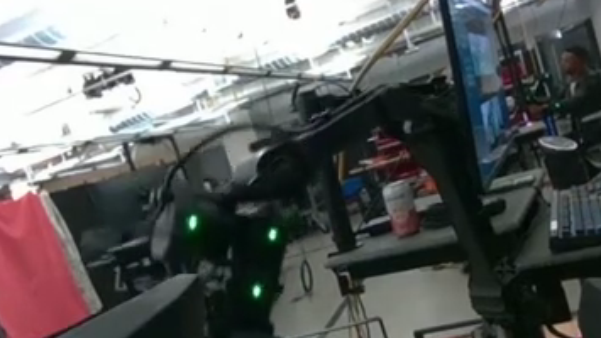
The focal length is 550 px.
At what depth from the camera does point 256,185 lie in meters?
0.545

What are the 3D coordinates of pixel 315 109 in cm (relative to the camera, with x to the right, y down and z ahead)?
(3.9, -13.9, 130.2)

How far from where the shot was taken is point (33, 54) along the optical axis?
4.031 metres

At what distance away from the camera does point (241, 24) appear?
5025mm

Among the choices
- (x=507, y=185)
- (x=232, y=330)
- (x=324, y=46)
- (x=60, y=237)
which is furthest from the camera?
(x=60, y=237)

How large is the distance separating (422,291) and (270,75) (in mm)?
2408

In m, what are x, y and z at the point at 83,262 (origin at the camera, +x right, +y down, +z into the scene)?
(-2.217, 0.975, 5.768)

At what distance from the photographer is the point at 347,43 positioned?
494.8cm

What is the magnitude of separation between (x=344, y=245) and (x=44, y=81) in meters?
4.522

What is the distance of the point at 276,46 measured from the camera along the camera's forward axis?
5016 mm

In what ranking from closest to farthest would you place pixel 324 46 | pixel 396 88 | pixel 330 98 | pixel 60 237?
1. pixel 396 88
2. pixel 330 98
3. pixel 324 46
4. pixel 60 237

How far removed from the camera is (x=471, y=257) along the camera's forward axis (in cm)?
72.4

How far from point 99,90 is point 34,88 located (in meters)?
0.568

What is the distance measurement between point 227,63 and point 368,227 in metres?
3.968

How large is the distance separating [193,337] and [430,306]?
3551 millimetres

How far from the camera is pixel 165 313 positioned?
0.089 m

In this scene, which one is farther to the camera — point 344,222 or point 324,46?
point 324,46

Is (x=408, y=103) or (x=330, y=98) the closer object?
(x=408, y=103)

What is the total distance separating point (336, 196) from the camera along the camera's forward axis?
1.305m

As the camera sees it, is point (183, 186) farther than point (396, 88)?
No

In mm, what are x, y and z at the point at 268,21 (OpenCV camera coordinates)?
(-272, -1304, 4989)

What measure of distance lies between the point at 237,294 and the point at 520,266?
70.2cm

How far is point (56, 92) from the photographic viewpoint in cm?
507.2
